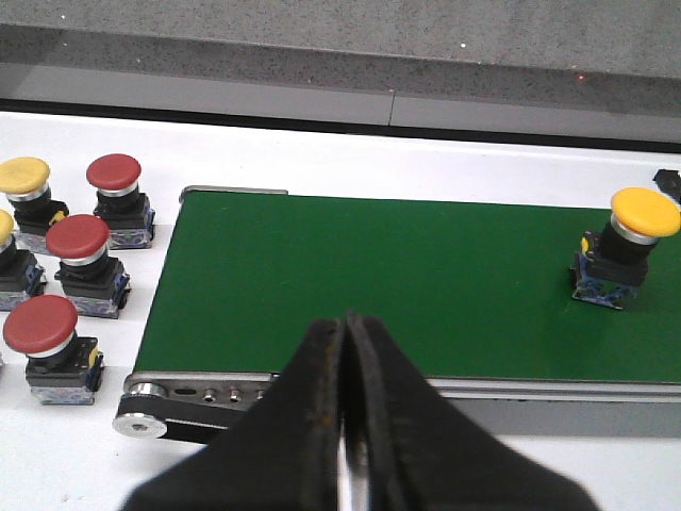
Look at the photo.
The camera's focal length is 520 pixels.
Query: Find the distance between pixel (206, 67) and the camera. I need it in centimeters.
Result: Estimated at 51.5cm.
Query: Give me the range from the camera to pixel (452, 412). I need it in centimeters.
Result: That's 7.6cm.
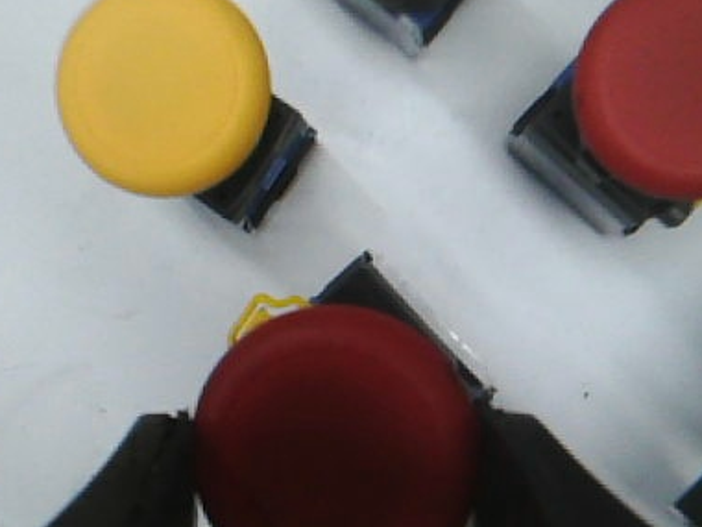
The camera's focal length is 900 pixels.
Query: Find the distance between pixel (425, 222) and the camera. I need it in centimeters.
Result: Estimated at 23.0cm.
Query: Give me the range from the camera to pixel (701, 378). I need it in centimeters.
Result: That's 22.5cm.
